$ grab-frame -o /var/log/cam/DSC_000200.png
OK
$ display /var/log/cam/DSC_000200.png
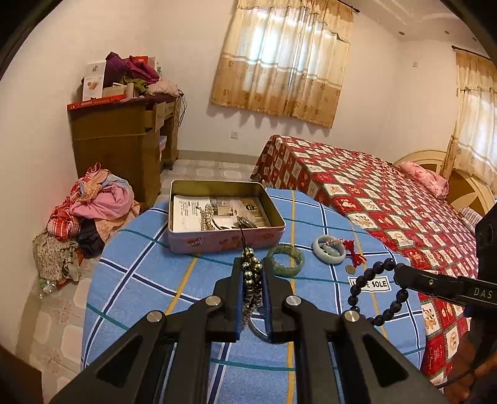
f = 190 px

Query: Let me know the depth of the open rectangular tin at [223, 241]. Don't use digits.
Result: Thirty centimetres.
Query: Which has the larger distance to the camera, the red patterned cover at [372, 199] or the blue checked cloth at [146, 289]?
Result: The red patterned cover.
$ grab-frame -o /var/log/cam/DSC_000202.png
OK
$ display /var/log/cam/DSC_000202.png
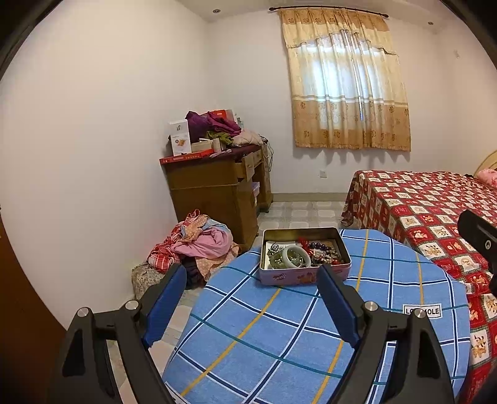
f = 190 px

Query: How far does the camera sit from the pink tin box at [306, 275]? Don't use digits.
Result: Thirty-seven centimetres.
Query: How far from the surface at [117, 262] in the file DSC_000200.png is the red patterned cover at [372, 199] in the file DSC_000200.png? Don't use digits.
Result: Eighty centimetres.
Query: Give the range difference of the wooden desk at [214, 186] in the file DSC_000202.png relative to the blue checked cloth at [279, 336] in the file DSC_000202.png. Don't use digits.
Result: One hundred three centimetres.
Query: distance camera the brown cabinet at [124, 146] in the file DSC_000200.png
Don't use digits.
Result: Ninety centimetres.
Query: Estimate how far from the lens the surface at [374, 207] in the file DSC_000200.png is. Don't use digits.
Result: Fifty-eight centimetres.
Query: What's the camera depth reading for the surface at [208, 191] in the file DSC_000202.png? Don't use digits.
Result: One hundred thirty-three centimetres.
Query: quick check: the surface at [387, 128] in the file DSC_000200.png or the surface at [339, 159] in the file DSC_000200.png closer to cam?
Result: The surface at [339, 159] in the file DSC_000200.png.
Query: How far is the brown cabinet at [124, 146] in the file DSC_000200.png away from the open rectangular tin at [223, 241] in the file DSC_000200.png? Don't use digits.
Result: One hundred two centimetres.
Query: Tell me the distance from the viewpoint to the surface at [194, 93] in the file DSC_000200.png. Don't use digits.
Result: One hundred seventy-two centimetres.
